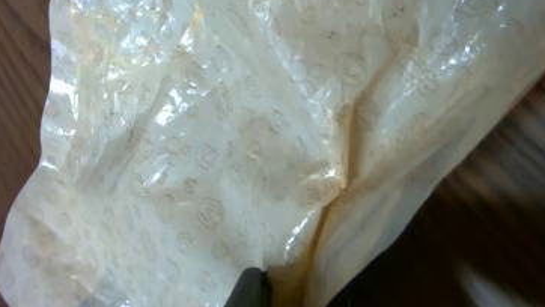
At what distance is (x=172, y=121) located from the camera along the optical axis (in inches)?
4.96

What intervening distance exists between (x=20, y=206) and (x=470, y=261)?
0.511 ft

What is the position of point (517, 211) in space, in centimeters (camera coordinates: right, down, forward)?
(4.8, 1.1, 9.3)

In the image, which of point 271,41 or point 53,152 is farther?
point 53,152

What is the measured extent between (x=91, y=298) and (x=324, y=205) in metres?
0.097

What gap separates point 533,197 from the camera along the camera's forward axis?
9.1 cm

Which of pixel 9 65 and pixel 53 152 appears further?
pixel 9 65

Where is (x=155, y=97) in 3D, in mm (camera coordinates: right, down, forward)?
(-30, -15, 129)

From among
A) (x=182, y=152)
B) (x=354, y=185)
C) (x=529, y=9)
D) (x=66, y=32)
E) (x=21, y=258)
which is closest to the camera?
(x=529, y=9)

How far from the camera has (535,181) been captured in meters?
0.090

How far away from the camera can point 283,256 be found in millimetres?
106

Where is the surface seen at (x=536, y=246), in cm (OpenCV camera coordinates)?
(5.1, 1.8, 9.2)

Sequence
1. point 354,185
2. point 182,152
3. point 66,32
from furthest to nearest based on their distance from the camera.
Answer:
1. point 66,32
2. point 182,152
3. point 354,185

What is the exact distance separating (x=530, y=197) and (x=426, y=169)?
20 mm

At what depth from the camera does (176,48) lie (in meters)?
0.123

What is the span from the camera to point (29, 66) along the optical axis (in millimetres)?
192

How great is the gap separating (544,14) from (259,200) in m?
0.067

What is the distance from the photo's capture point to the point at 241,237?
0.114m

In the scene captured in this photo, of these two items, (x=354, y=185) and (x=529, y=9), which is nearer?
(x=529, y=9)

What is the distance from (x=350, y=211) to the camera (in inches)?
3.89

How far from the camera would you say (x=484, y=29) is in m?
0.081

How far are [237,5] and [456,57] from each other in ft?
0.162

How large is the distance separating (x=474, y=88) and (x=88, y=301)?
0.135 metres
